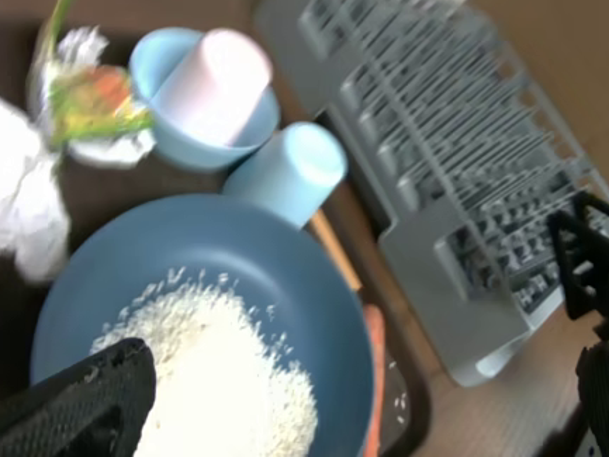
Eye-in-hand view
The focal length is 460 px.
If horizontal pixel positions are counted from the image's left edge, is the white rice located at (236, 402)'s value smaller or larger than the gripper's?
smaller
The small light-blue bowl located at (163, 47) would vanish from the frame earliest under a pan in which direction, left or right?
right
